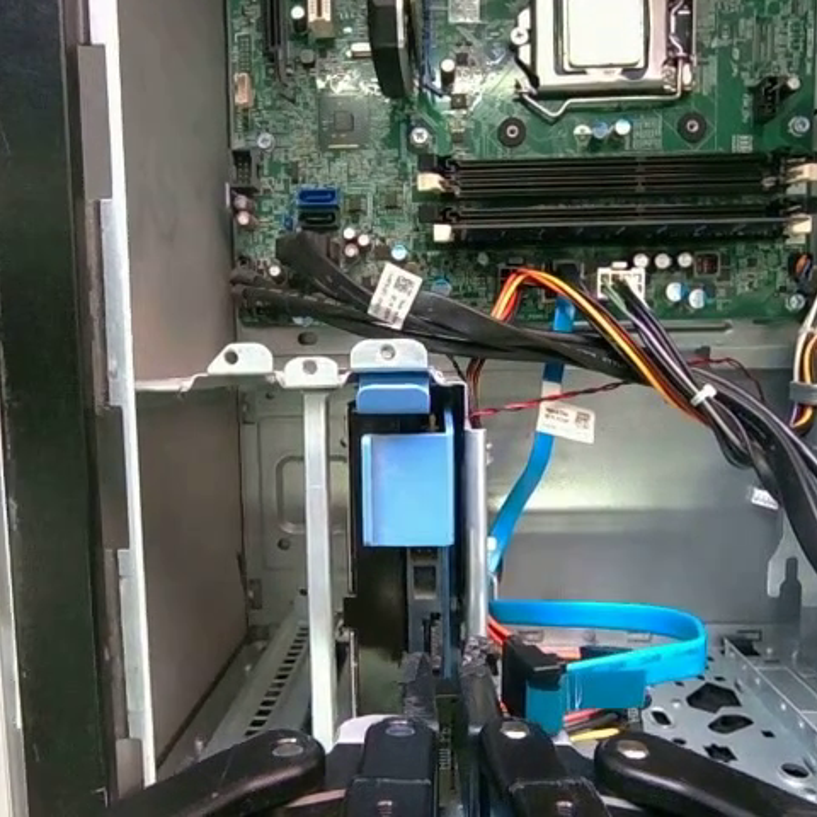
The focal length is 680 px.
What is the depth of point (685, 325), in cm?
29.3
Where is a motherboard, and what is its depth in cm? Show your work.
Position in the image: (460, 143)
Edge pixels: (234, 159), (816, 159)
Span in the image = 816 − 234 = 582 px
Physical span ≈ 23.6 cm
Distance from the camera = focal length × physical span / span in the image = 680 × 23.6 / 582 = 27.6 cm
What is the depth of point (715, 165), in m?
0.273
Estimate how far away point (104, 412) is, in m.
0.145
